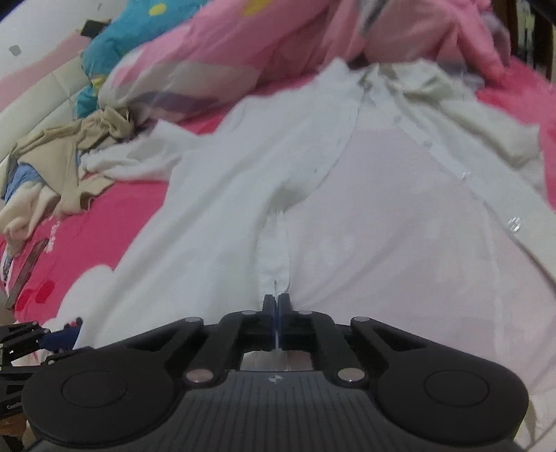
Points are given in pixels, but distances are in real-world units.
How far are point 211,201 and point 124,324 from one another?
0.144 meters

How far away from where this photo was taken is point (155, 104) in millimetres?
440

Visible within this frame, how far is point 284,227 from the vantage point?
0.205 m

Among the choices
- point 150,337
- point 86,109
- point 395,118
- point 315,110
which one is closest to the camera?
point 150,337

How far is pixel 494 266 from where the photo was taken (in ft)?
0.437

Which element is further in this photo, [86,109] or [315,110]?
[86,109]

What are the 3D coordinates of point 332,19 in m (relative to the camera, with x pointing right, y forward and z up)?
(0.105, 0.357, 0.419)

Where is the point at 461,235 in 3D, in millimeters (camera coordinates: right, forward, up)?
(136, 157, 3)

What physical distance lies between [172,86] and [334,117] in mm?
300

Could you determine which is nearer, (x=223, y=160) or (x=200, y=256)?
(x=200, y=256)

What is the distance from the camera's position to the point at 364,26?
12.39 inches

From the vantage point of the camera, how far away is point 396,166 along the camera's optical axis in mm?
221

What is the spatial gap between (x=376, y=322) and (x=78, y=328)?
0.882 feet

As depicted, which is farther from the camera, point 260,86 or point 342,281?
point 260,86

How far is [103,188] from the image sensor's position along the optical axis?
379mm

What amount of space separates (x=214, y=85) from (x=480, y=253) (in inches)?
17.93

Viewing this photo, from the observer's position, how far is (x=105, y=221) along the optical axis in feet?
1.018

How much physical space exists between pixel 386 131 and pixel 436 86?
12.4 centimetres

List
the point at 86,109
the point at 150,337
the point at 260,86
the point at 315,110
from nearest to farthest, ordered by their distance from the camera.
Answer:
the point at 150,337 → the point at 315,110 → the point at 260,86 → the point at 86,109

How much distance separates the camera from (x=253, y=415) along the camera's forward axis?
0.146 ft

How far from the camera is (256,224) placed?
21.5cm

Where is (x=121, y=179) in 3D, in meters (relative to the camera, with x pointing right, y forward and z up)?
(-0.268, 0.383, 0.102)

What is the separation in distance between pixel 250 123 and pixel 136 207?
0.197 metres
